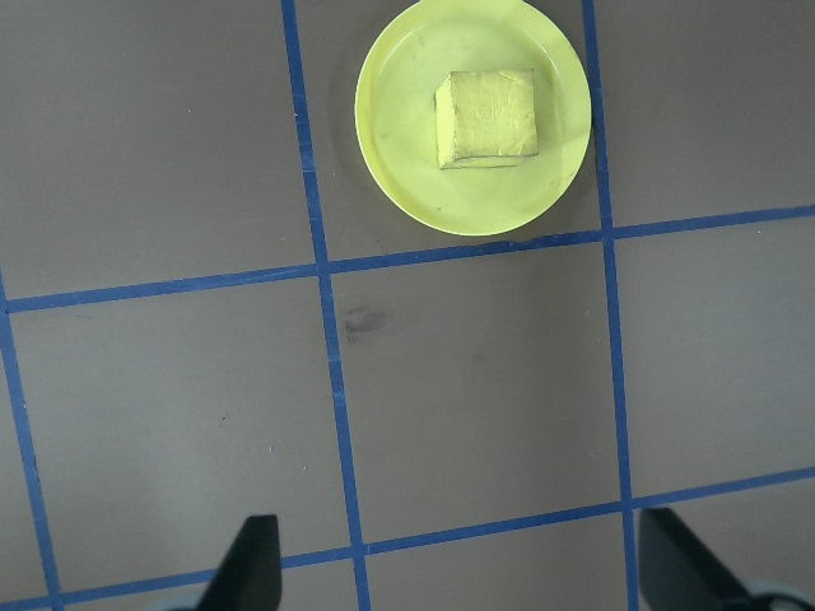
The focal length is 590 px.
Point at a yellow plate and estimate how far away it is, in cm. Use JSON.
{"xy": [439, 37], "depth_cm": 45.5}
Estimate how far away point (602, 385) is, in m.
0.505
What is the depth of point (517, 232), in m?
0.481
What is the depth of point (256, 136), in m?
0.450
